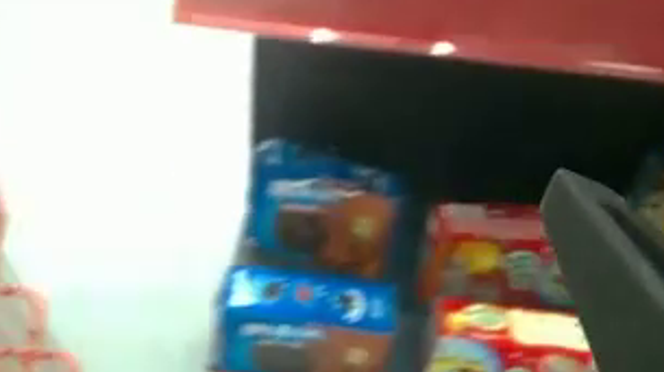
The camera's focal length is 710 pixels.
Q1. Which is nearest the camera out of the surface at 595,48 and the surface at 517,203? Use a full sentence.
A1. Between the surface at 595,48 and the surface at 517,203, the one that comes first in depth is the surface at 595,48.

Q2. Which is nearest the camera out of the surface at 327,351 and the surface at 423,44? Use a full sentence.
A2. Between the surface at 327,351 and the surface at 423,44, the one that comes first in depth is the surface at 423,44.

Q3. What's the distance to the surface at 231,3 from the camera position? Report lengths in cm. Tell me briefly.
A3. The surface at 231,3 sits 31.9 centimetres from the camera.

